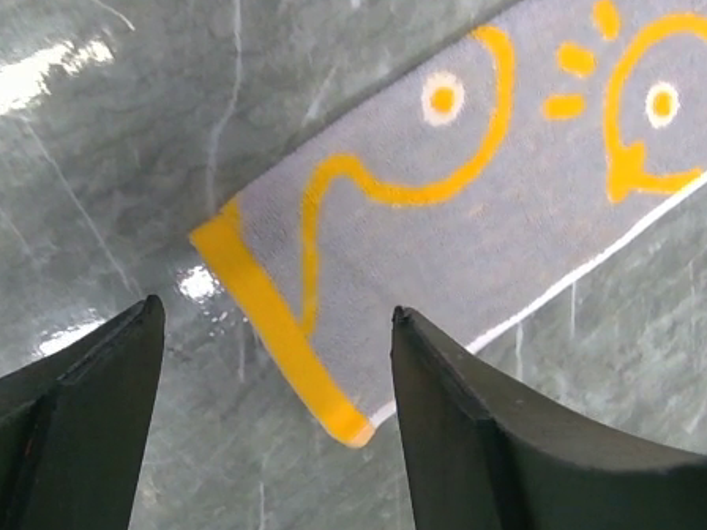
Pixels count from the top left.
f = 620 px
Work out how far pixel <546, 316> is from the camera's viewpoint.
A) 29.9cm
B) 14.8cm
A

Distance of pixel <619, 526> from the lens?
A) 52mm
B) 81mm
A

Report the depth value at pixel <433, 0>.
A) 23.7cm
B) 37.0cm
A

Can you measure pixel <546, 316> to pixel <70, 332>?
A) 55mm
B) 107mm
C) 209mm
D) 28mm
C

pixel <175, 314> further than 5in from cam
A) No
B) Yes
B

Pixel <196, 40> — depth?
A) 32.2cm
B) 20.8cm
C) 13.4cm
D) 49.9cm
B

